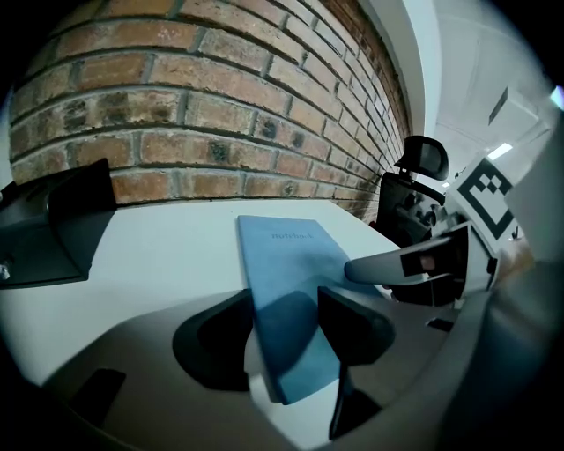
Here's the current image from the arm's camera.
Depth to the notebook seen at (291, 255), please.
0.128 metres
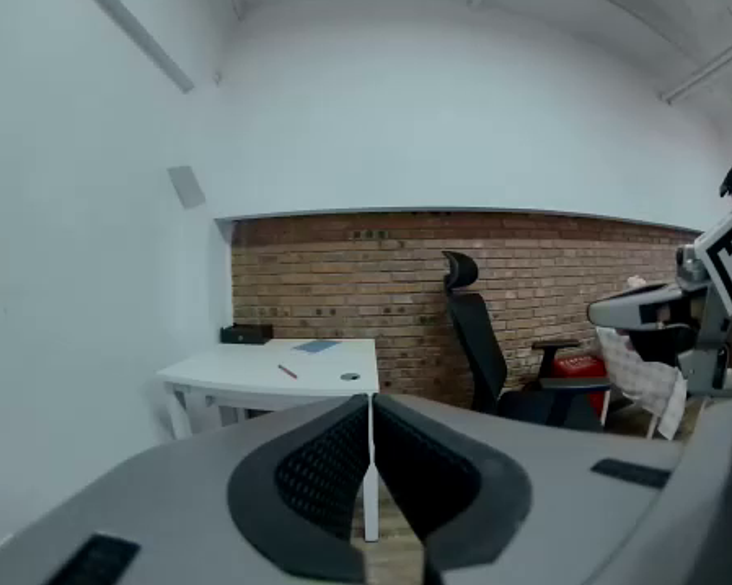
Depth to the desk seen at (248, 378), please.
0.776 metres
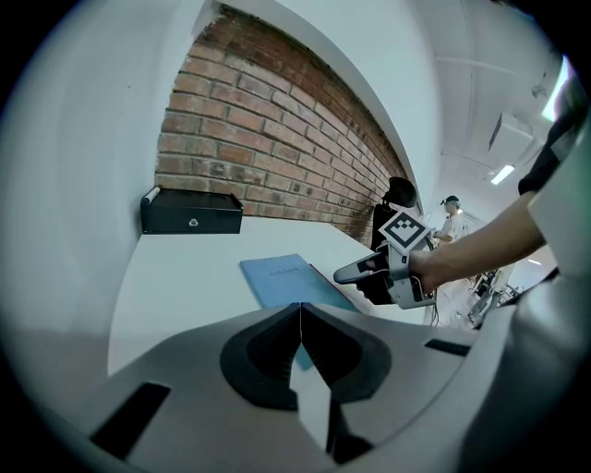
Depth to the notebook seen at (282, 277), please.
0.261 metres
